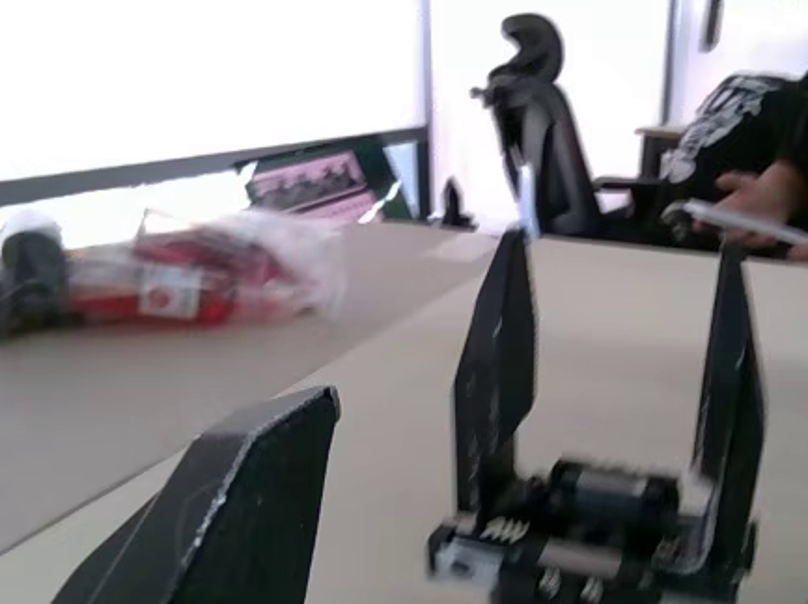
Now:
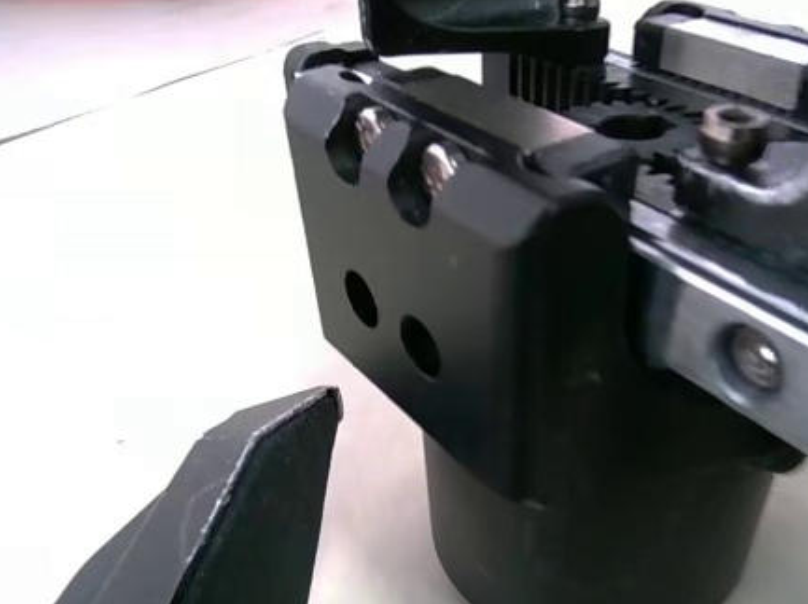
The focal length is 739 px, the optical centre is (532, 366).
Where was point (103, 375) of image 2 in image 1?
out of view
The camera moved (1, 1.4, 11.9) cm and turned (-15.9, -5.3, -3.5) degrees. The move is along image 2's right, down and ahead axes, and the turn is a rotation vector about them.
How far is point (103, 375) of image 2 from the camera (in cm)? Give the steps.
Match in image 1: out of view, so can't triangulate
Depth ≈ 13.7 cm
